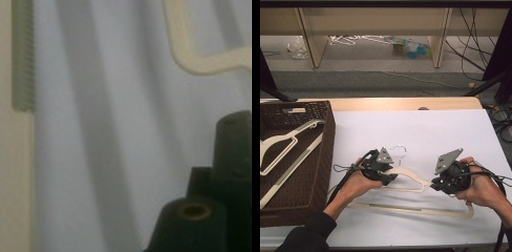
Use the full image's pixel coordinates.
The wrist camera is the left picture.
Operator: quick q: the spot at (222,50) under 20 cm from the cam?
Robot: Yes.
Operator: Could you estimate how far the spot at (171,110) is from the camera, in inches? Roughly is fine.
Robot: Looks like 7 in.
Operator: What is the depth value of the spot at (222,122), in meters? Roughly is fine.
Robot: Somewhere near 0.09 m.
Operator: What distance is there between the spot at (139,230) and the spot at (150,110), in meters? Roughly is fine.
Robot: I get 0.05 m.
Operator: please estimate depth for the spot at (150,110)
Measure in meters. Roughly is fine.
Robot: 0.17 m, roughly.
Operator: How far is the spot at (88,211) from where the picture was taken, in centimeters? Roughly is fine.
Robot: That's 17 cm.
